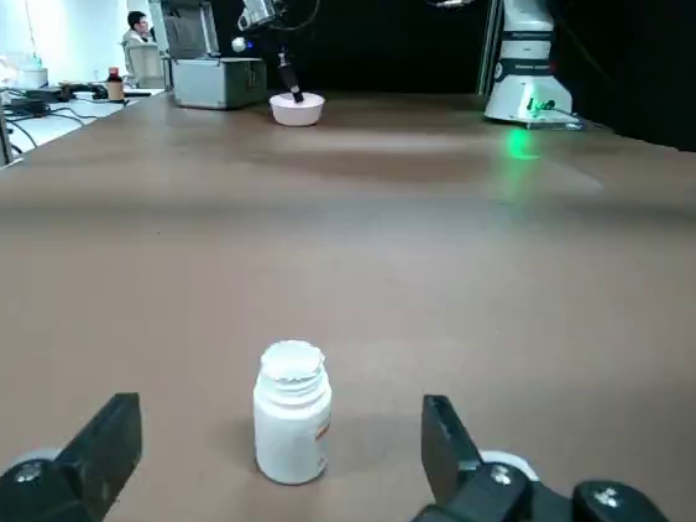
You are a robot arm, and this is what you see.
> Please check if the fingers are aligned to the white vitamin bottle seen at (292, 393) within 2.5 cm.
Yep
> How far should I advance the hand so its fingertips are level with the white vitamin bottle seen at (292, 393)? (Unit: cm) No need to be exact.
The white vitamin bottle seen at (292, 393) is 4 cm ahead.
